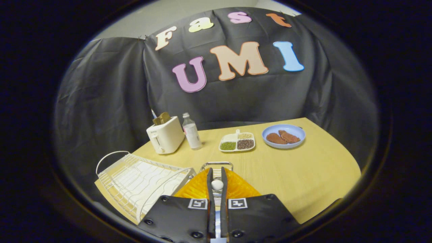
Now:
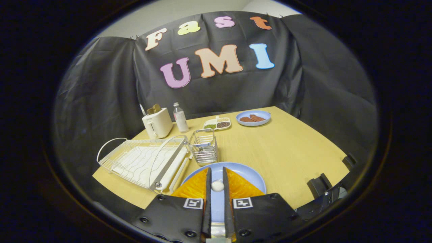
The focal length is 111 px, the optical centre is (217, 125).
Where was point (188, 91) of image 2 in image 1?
[205, 96]
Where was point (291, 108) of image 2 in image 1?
[322, 120]
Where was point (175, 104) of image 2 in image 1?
[185, 115]
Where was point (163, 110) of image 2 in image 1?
[172, 120]
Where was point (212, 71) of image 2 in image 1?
[231, 73]
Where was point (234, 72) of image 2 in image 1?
[258, 74]
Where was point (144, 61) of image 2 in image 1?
[155, 62]
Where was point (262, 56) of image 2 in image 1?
[288, 56]
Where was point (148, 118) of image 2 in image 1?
[152, 131]
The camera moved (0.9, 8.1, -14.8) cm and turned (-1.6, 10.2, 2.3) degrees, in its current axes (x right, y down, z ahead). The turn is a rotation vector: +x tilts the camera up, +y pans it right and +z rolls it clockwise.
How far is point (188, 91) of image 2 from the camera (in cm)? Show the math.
Match in image 1: (205, 96)
Lens distortion: too large to triangulate
Depth by eye ≈ 94.6 cm
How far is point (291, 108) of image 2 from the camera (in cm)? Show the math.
Match in image 1: (322, 120)
Lens distortion: too large to triangulate
Depth by eye ≈ 85.9 cm
